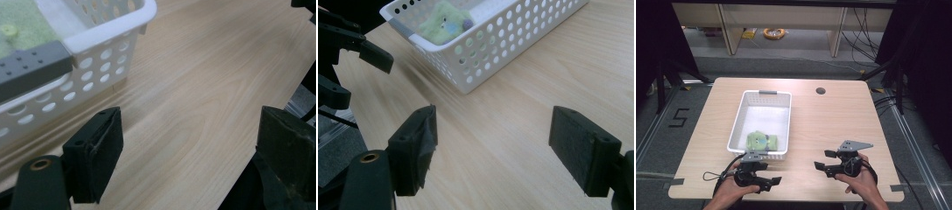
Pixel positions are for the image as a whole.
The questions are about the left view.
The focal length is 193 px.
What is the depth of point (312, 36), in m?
0.349
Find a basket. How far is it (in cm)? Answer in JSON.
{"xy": [107, 31], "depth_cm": 9.9}
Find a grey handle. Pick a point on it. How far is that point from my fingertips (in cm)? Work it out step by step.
Where the fingertips would meet: at (193, 114), depth ~ 11.2 cm
Grey handle: at (28, 71), depth ~ 7.8 cm
Ahead = object depth - fingertip depth = 7.8 - 11.2 = -3.4 cm
Right of the fingertips ~ -7.0 cm
Down from the fingertips ~ -2.0 cm
Total distance = sqrt(ahead**2 + right**2 + down**2) = sqrt((-3.4)**2 + (-7.0)**2 + (-2.0)**2) = 8.0 cm
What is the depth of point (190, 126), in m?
0.183
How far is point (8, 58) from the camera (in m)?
0.077
